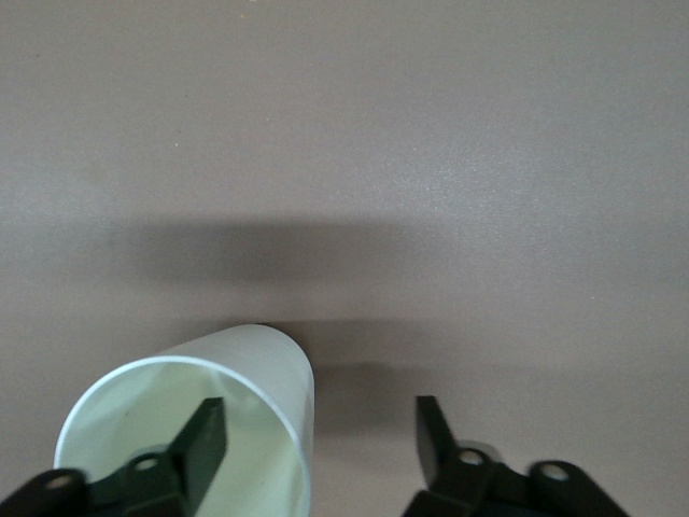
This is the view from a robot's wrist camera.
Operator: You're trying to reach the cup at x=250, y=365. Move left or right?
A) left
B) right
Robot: A
